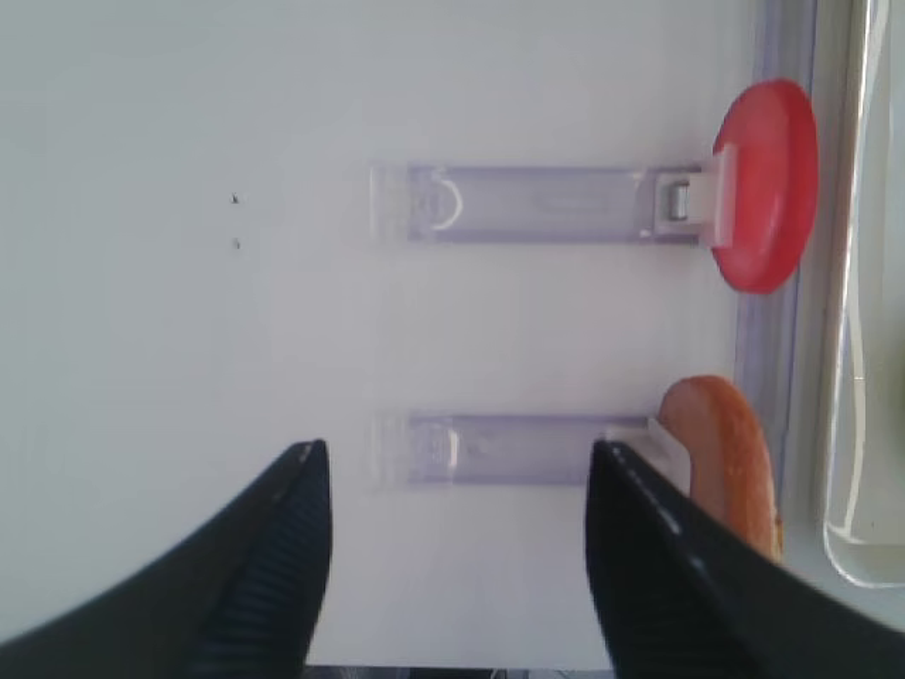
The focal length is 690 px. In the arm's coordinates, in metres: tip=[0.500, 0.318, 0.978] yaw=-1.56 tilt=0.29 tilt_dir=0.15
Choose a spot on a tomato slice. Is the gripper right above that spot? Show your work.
Tomato slice: at (767, 186)
Where the gripper would land: (471, 330)
Offset right in the picture ≈ 0.103 m
Offset up in the picture ≈ 0.058 m
Picture right, in the arm's axes = (cos(yaw), sin(yaw)) = (cos(-1.56), sin(-1.56)) = (0.011, -1.000)
Picture up, in the arm's axes = (-sin(yaw), cos(yaw)) = (1.000, 0.011)
Move = offset right * picture right + offset up * picture up = 0.103 * (0.011, -1.000) + 0.058 * (1.000, 0.011) = (0.059, -0.102) m
Goal = tip + move = (0.500, 0.318) + (0.059, -0.102) = (0.559, 0.216) m
Distance to move = sqrt(0.059^2 + (-0.102)^2) = 0.118 m
Lined up (within 0.02 m)? 0.118 >= 0.02, so no
